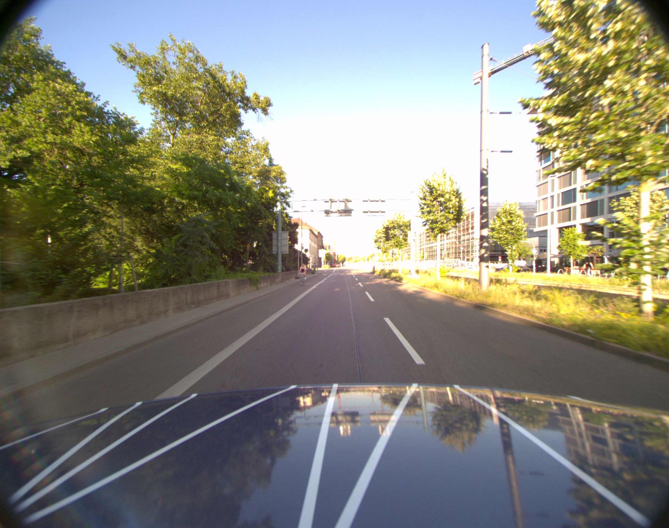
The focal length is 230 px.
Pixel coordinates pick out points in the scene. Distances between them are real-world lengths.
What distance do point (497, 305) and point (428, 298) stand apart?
3.15 m

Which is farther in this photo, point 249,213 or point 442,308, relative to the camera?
point 249,213

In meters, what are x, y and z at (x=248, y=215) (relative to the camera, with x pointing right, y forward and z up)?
(-5.91, 15.85, 3.43)

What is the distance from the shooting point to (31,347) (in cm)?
368

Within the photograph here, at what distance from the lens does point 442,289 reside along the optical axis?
11.3m

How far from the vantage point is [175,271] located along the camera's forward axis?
1005 centimetres

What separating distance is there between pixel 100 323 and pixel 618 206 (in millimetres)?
23962

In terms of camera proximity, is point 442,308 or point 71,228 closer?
point 71,228

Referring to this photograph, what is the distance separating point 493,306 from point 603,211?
1852 inches

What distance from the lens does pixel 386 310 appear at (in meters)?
8.16

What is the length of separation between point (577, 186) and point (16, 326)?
60403 millimetres

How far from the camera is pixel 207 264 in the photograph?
1057 cm

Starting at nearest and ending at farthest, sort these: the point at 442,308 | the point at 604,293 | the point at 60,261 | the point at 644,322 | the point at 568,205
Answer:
the point at 644,322 < the point at 60,261 < the point at 442,308 < the point at 604,293 < the point at 568,205

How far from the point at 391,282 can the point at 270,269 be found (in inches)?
404

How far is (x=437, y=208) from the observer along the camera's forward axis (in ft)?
45.0

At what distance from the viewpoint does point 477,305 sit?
7785 mm

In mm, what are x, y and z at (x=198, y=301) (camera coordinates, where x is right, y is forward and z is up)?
(-4607, 7881, -1176)

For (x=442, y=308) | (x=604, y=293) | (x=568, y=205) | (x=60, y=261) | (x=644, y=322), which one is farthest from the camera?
(x=568, y=205)

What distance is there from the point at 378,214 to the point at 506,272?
1564 centimetres

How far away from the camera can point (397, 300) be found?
10196mm

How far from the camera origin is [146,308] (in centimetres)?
583

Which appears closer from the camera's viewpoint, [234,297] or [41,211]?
[41,211]

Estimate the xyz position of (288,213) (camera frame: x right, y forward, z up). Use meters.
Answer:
(-3.90, 19.50, 4.44)
